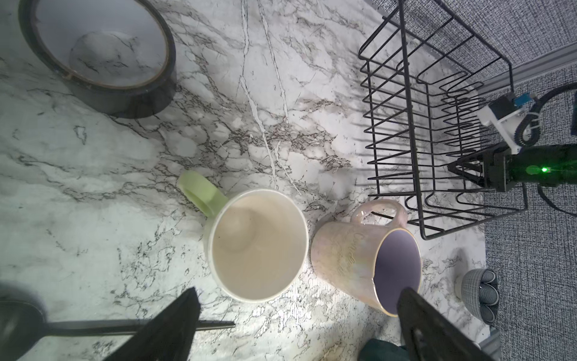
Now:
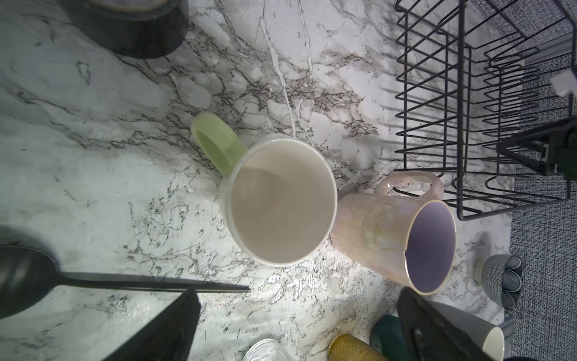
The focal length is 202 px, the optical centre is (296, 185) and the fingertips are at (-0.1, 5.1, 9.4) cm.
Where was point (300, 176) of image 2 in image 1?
[277, 215]
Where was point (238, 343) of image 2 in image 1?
out of view
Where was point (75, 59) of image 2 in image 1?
[73, 124]
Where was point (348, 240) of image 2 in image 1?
[328, 268]
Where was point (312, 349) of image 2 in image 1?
out of view
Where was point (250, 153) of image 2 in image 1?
[229, 204]
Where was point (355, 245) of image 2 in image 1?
[334, 272]
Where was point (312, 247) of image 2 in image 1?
[288, 282]
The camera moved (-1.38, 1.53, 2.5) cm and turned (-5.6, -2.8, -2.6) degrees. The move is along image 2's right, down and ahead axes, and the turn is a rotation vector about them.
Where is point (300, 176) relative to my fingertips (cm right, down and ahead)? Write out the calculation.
In image 1: (277, 215)
Lens distortion: small, but non-square pixels can throw off triangulation
Depth ≈ 18.7 cm
Right of the camera ≈ 0.3 cm
Down from the camera ≈ -0.7 cm
From the fingertips = (right, down, depth) - fingertips = (0.3, -0.7, 18.7) - (-0.1, 5.1, 9.4) = (0.4, -5.8, 9.3) cm
If I closed now, would that point be between the fingertips? no
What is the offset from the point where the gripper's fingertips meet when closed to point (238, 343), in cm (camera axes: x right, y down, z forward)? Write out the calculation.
In image 1: out of view, so can't triangulate
Depth ≈ 22.8 cm
Right of the camera ≈ -6.6 cm
Down from the camera ≈ 16.7 cm
From the fingertips = (right, down, depth) - fingertips = (-6.6, 16.7, 22.8) - (-0.1, 5.1, 9.4) = (-6.5, 11.6, 13.4) cm
If I closed now, would that point be between the fingertips? no
